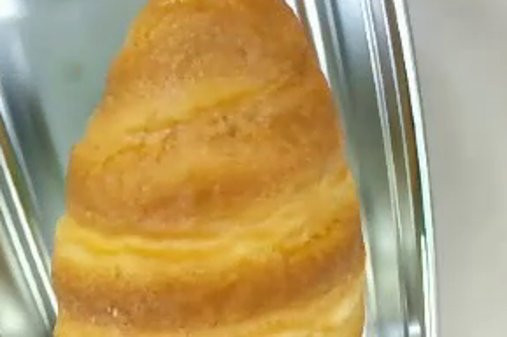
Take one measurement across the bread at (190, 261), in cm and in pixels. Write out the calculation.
Actual size: about 5.3 cm
Edge pixels: (53, 261), (364, 261)
Size in pixels = 364 - 53 = 311 px
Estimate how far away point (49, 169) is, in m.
0.205
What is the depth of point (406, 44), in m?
0.130
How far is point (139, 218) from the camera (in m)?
0.100
